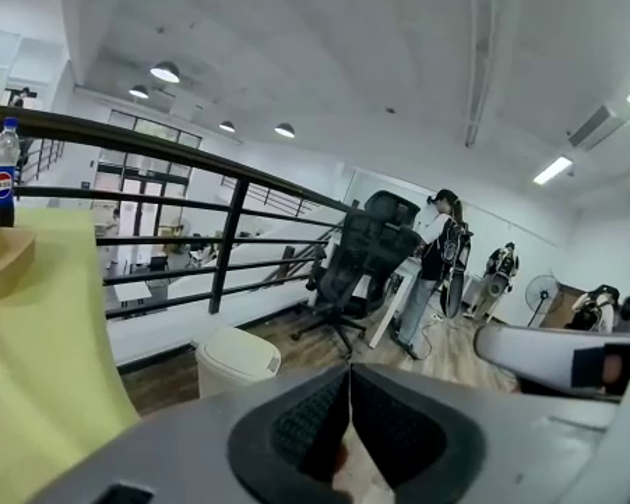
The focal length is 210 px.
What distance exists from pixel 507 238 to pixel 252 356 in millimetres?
4950

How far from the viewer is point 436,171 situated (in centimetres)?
407.0

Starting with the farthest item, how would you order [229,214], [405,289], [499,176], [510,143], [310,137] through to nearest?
1. [310,137]
2. [499,176]
3. [510,143]
4. [405,289]
5. [229,214]

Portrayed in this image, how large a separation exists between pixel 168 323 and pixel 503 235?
5275 millimetres

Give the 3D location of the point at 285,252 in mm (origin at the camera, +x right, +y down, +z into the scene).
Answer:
(-527, -1, 3790)

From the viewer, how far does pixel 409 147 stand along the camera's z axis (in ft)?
13.964

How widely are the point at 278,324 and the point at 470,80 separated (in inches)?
150.80

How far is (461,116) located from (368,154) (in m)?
2.213

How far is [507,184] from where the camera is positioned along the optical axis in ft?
10.756

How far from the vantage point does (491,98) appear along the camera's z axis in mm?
2114

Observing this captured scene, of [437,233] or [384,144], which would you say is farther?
[384,144]

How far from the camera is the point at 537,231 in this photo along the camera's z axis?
2869mm

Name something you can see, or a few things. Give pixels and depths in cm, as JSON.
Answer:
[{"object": "bin", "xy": [236, 358], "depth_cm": 65.6}]

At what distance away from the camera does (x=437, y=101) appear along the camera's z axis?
2.934 meters

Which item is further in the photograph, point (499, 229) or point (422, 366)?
point (499, 229)

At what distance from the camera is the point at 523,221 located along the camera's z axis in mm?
3077

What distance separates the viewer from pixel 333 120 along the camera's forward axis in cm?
474.1

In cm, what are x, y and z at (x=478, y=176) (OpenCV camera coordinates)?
(345.1, -167.1, 362.5)
